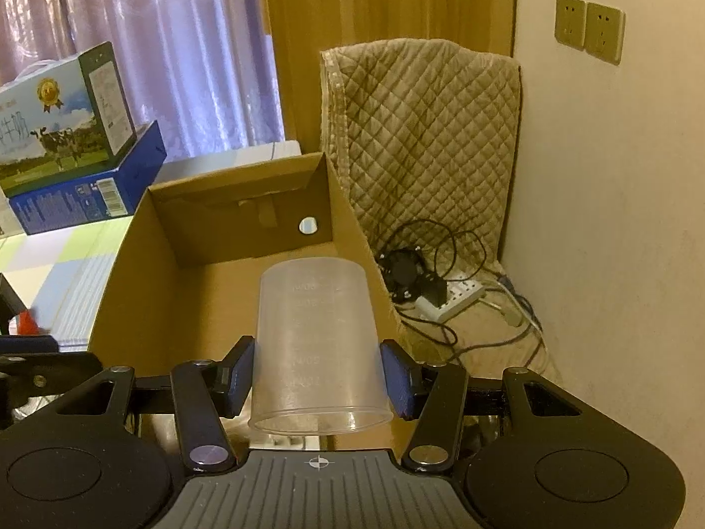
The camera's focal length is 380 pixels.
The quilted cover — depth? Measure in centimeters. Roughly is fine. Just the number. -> 68
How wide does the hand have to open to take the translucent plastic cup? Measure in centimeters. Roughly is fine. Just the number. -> 4
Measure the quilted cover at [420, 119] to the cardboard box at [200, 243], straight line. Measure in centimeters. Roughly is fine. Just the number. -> 48
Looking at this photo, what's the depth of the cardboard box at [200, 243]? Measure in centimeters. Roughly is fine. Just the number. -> 46
